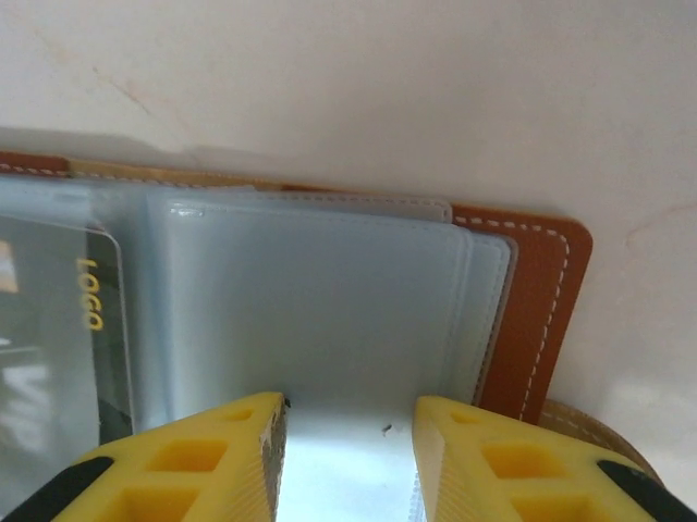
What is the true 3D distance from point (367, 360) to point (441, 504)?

0.029 m.

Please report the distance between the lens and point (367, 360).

0.088 m.

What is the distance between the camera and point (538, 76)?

0.074 m.

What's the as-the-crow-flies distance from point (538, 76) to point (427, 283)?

0.041 m.

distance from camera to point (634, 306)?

0.085 m.

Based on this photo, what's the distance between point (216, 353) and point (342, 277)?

0.032 m.

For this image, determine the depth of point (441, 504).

0.075 m.

